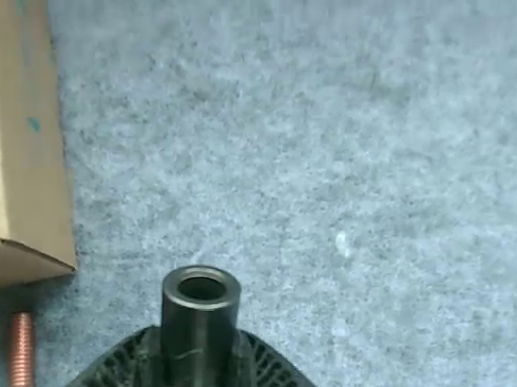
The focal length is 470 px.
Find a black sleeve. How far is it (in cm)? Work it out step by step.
Location: (198, 326)
Opposite edges: (161, 338), (233, 343)
Size in pixels = √((233 - 161)² + (343 - 338)²) = 72 px
True size ≈ 1.7 cm
Depth = focal length · true size / size in pixels = 470 · 1.7 / 72 = 11.1 cm
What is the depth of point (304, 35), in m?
0.19
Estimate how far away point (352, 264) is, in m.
0.17
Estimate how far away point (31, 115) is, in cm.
16.5
